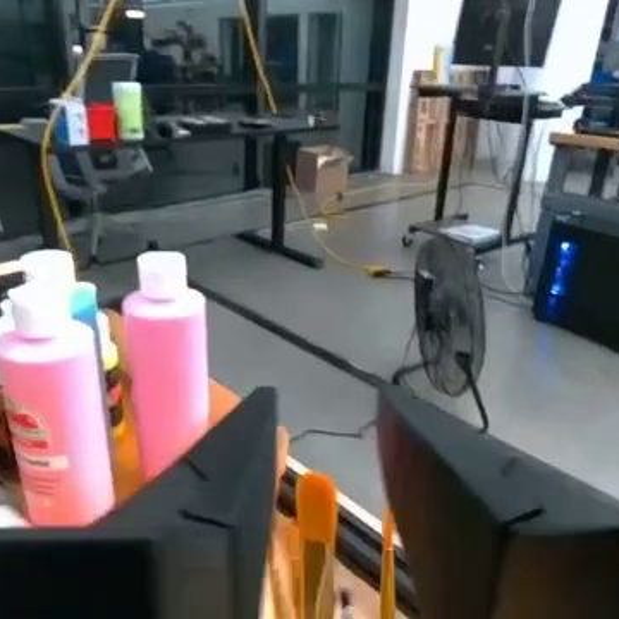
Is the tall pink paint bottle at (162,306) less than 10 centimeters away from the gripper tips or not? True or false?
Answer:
false
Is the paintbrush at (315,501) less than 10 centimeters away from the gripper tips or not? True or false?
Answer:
true
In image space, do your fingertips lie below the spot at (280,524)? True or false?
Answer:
false
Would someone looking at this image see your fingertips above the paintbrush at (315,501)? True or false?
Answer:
true
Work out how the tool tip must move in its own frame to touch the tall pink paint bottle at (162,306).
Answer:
left 8.2 centimeters / down 5.8 centimeters / forward 21.2 centimeters
